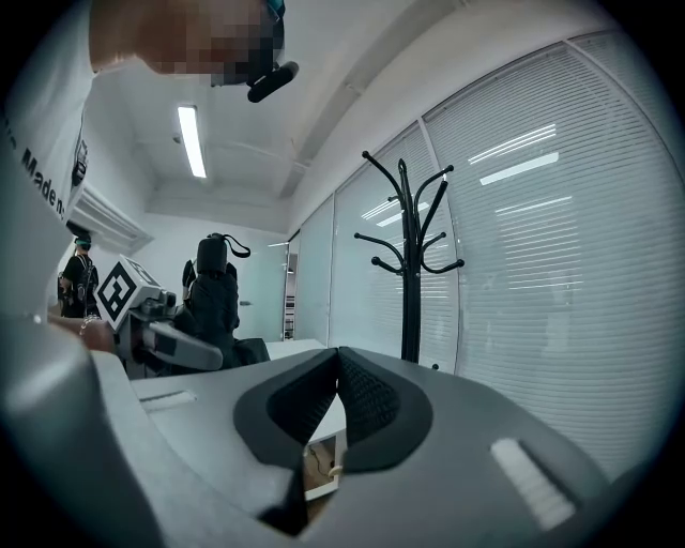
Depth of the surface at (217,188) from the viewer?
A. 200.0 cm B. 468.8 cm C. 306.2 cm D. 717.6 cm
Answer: C
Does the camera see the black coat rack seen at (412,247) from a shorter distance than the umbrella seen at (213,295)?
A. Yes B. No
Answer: B
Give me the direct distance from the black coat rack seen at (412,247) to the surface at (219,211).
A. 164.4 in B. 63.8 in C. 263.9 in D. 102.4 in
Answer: A
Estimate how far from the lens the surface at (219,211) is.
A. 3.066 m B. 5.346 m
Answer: A
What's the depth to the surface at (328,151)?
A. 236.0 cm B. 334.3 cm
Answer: A
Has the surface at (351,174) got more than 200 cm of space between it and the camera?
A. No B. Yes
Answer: A
